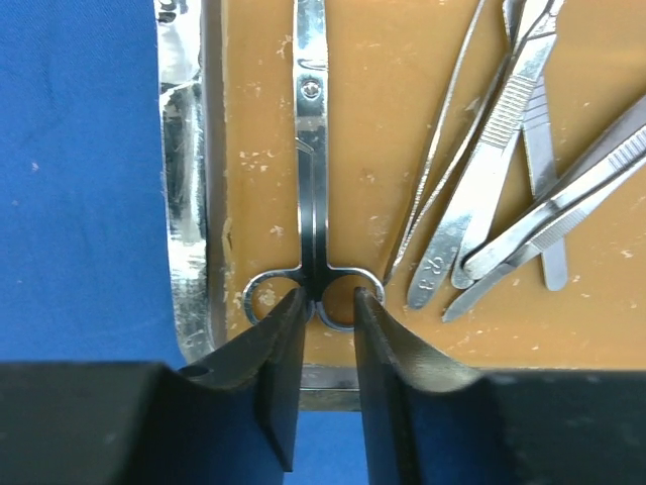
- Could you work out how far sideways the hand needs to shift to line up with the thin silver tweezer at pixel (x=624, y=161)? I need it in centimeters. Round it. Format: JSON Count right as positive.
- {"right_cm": 10}
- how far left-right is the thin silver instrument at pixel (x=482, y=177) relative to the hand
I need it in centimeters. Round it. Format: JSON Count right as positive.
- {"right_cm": 5}
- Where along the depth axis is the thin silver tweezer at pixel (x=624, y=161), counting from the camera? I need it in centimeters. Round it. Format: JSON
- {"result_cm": 13}
